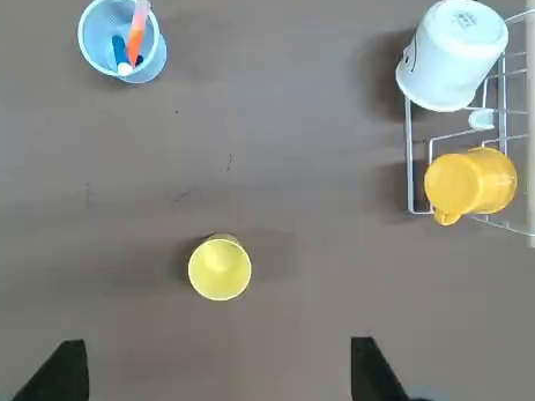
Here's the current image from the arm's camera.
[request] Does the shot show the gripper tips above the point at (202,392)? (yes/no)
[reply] Yes.
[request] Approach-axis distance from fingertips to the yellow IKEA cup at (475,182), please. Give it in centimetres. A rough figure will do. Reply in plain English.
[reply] Ignoring sideways offset, the yellow IKEA cup at (475,182) is ahead of the fingertips along the gripper's axis by 31 centimetres.
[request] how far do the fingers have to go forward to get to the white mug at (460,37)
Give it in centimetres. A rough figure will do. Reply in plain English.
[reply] The approach depth from the fingertips to the white mug at (460,37) is about 31 centimetres.
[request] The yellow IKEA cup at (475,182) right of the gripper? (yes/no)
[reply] Yes.
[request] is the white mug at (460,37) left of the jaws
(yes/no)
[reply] No.
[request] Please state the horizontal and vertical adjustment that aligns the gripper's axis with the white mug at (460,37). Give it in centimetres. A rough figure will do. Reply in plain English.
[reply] The sideways and vertical offset from the gripper's axis to the white mug at (460,37) is 22 centimetres right and 17 centimetres up.
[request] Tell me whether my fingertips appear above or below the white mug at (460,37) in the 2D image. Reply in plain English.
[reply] In the 2D image, the fingertips are below the white mug at (460,37).
